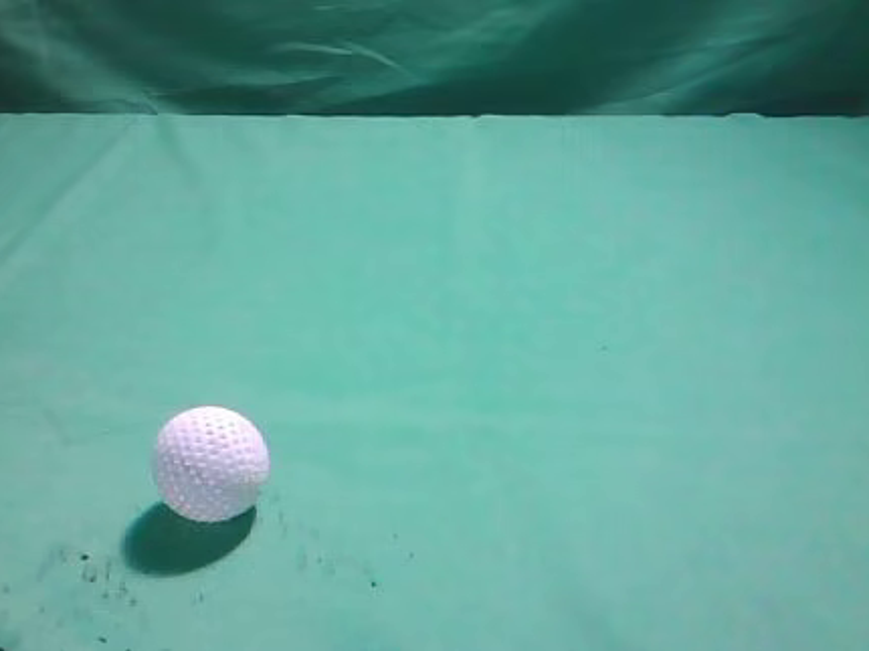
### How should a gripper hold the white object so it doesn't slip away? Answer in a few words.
Grip both sides at its middle.

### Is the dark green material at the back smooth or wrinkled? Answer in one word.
Wrinkled

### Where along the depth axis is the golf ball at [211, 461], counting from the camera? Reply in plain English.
Estimated at 324 millimeters.

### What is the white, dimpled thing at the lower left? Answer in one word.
Ball

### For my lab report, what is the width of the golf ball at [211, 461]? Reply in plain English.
My estimate is 38 millimeters.

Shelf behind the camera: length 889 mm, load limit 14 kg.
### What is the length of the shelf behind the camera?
The shelf behind the camera is 889 mm long.

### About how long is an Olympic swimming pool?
An Olympic swimming pool is 50 metres long.

